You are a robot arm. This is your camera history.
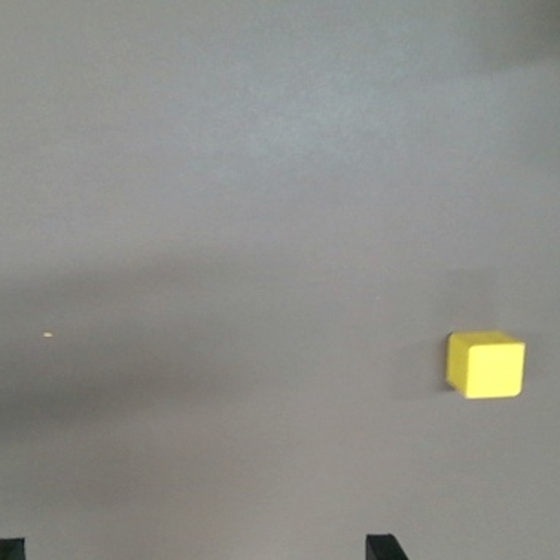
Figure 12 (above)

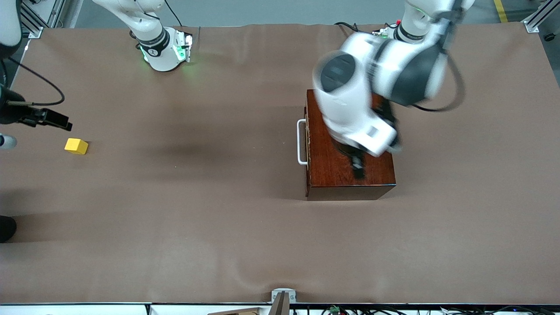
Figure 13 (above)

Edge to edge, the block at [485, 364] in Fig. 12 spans three inches.
